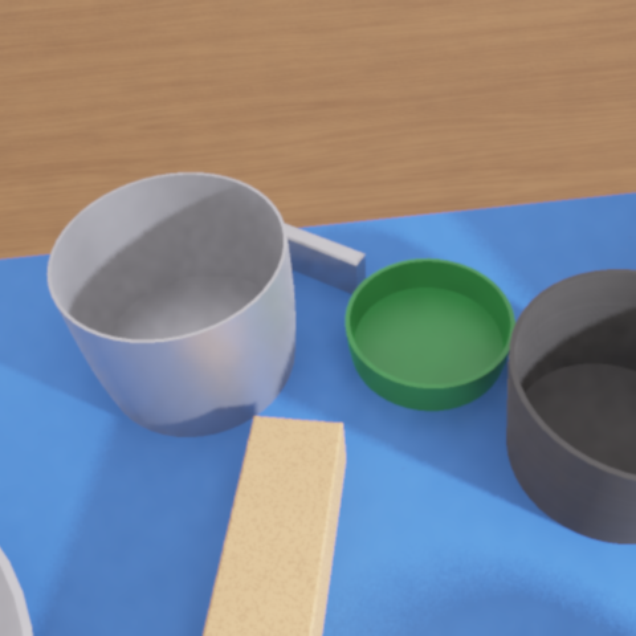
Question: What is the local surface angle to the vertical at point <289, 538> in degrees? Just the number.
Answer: 90

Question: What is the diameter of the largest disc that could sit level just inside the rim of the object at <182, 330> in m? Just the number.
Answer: 0.082

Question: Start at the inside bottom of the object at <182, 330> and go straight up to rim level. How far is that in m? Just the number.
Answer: 0.055

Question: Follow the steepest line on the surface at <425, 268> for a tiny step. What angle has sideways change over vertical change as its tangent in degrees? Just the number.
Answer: 5

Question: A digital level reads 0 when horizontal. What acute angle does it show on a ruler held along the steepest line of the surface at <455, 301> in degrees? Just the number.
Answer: 1

